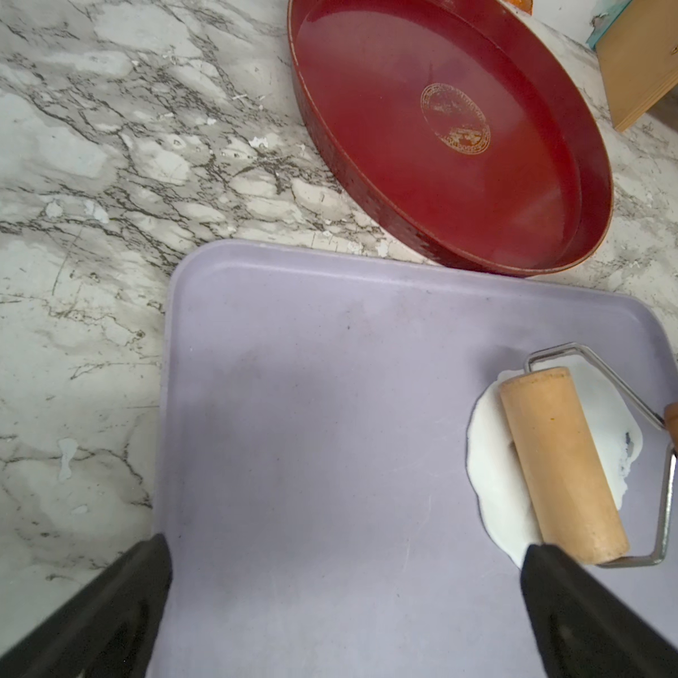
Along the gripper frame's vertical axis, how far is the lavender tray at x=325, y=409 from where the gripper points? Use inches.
down: 1.2 inches
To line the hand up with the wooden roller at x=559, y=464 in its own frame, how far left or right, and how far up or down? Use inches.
right: 4.5 inches; down: 2.3 inches
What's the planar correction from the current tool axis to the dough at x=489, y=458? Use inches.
right: 3.4 inches; down: 2.8 inches
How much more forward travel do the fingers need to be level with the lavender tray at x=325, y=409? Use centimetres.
roughly 10.3 centimetres
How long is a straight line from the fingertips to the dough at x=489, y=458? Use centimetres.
roughly 16.0 centimetres
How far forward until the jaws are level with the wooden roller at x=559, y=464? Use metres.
roughly 0.093 metres
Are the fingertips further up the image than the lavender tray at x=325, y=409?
no
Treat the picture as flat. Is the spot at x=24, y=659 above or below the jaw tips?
below
